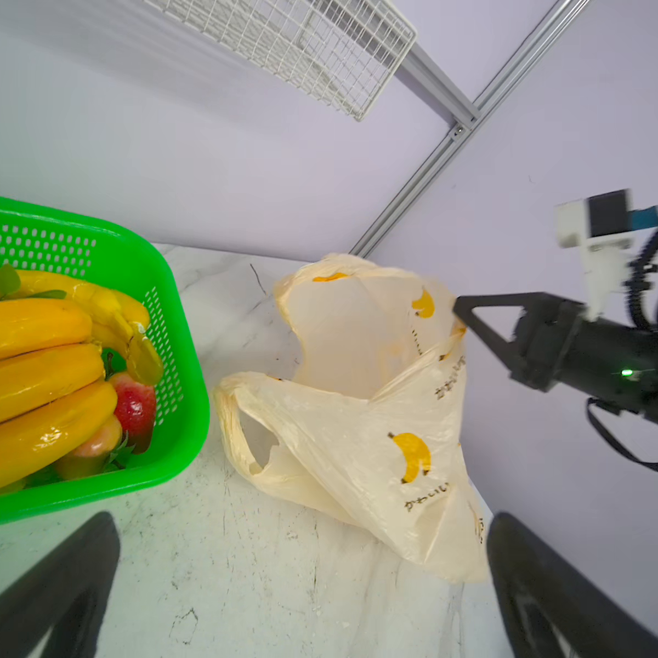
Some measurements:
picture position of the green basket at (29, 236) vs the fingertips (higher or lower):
higher
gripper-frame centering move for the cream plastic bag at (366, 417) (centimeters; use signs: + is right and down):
(+5.1, +11.1)
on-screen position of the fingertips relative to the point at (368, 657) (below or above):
above
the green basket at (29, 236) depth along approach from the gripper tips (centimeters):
29.6
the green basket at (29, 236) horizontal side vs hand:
left
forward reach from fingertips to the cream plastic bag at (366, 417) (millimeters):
176
